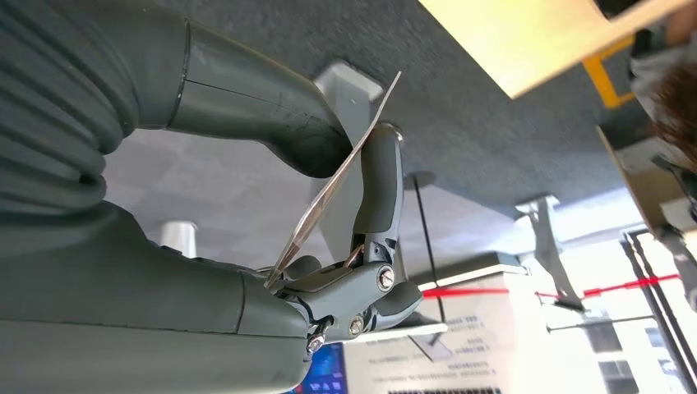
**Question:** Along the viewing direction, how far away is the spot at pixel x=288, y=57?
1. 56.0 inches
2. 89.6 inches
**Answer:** 1

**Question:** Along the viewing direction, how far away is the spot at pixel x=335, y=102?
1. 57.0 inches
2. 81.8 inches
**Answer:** 1

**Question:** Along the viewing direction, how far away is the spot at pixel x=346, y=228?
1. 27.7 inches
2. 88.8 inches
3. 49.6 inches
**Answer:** 3

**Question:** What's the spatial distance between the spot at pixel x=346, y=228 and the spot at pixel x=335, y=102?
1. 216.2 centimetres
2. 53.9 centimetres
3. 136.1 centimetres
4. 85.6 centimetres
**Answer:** 2

